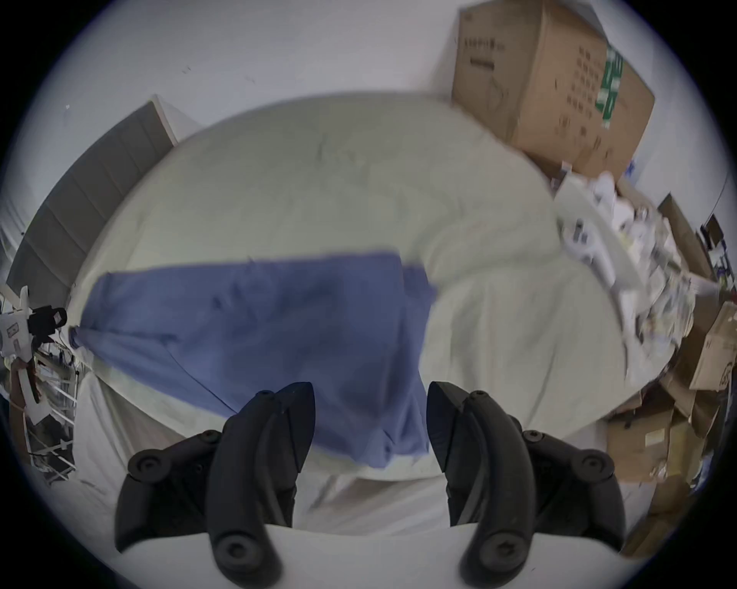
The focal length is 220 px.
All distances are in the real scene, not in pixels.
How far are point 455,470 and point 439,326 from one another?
5.48 inches

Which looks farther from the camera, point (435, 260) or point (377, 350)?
point (435, 260)

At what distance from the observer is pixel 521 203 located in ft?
0.94

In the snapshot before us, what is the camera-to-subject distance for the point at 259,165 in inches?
13.29

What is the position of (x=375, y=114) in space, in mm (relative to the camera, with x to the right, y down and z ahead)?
(18, -478, 450)

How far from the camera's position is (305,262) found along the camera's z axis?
0.753ft

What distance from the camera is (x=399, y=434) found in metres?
0.15

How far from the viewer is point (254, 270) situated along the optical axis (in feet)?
0.74

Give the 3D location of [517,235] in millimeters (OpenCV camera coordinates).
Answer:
(208, -84, 252)

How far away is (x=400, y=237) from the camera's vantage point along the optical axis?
244 millimetres

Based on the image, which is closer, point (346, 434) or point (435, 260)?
point (346, 434)

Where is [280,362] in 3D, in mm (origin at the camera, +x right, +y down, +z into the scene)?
(-89, 67, 201)

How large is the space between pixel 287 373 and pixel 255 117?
848 millimetres

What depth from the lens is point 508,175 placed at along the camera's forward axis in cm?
32.6

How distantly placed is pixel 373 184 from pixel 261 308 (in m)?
0.23

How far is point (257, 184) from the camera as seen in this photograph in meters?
0.31

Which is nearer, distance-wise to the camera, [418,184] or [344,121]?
[418,184]

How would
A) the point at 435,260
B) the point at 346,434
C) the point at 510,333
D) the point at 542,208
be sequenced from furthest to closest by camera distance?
the point at 542,208 → the point at 435,260 → the point at 510,333 → the point at 346,434

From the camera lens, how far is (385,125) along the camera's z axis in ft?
1.33

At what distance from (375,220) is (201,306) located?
236 mm

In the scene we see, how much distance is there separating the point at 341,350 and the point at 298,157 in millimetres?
355

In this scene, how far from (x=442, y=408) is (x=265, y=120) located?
81.1cm

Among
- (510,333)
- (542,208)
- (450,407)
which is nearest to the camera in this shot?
(450,407)
